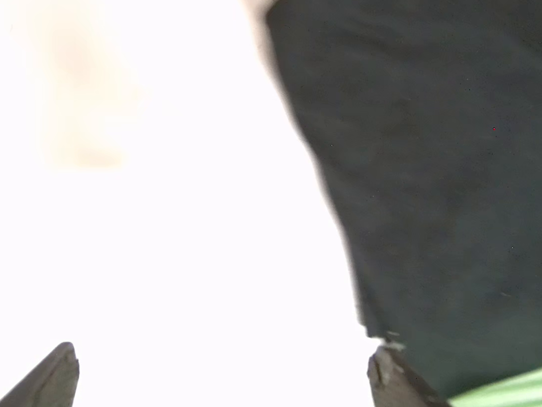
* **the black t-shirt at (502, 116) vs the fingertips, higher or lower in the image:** higher
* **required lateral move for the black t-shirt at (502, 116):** right
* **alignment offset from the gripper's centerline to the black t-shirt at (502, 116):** right by 0.125 meters / up by 0.040 meters
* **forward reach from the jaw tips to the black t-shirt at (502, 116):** 0.084 meters
